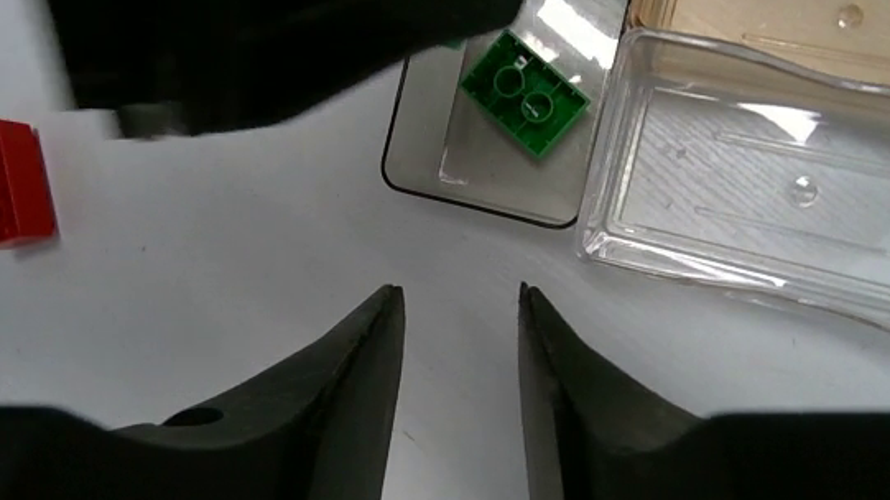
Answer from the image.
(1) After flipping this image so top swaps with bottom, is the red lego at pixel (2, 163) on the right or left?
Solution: left
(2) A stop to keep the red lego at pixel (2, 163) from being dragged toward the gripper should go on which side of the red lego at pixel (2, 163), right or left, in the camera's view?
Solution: right
